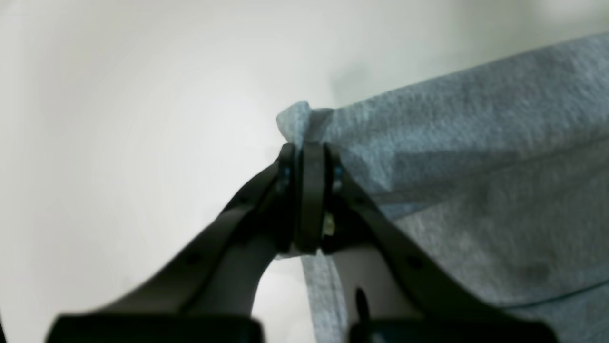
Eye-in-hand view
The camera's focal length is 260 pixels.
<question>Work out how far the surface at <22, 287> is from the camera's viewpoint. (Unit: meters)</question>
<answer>Close to 0.212 m.</answer>
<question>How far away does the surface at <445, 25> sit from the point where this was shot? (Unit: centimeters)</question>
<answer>Its depth is about 15.9 cm.</answer>
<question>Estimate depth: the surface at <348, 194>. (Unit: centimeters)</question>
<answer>Estimated at 9.1 cm.</answer>
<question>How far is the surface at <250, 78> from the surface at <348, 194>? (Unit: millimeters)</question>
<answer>Estimated: 121 mm.</answer>
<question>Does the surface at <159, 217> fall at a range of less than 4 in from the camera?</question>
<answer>Nope</answer>
